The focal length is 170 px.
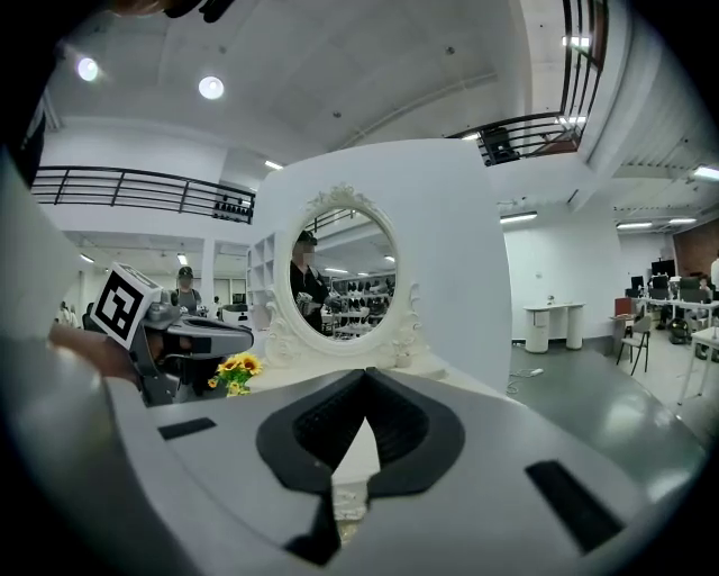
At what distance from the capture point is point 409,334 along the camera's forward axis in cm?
67.1

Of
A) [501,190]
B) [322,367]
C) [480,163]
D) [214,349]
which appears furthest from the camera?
[501,190]

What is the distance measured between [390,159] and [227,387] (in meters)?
1.582

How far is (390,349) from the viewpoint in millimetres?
675

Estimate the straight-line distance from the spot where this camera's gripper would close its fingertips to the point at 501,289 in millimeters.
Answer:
926

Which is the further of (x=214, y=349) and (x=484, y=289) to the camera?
(x=484, y=289)

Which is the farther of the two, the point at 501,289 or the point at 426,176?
the point at 426,176

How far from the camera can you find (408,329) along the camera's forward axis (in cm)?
68.6

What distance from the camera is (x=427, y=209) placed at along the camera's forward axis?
915mm

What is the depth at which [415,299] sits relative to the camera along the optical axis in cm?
69.4

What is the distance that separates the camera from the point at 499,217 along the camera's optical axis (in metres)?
0.711

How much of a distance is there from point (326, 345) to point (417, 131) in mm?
5825

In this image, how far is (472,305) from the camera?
78.2 centimetres

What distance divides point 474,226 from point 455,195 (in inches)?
8.47

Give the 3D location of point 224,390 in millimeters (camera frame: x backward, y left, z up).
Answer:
(-437, 481, -365)

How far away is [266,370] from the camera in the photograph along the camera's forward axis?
1.900 ft

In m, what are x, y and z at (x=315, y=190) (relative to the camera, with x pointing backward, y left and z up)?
(-1.627, 0.500, 1.006)

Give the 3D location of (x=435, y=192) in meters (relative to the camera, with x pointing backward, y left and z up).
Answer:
(-0.886, -0.429, 0.548)

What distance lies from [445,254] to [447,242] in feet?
0.228

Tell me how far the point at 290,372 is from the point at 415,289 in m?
0.600

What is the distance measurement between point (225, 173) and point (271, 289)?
5.005 m

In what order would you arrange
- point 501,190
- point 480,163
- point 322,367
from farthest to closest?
1. point 501,190
2. point 480,163
3. point 322,367

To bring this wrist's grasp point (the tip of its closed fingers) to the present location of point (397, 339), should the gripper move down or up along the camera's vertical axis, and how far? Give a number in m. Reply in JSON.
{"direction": "down", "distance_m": 0.168}

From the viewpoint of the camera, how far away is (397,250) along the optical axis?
0.695m

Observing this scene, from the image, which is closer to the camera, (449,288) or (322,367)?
(322,367)

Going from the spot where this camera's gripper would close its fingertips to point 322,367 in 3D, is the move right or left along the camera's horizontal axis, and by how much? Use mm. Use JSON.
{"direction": "left", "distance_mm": 150}

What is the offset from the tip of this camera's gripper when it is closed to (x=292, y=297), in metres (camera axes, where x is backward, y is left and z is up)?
(-0.531, 0.267, 0.007)
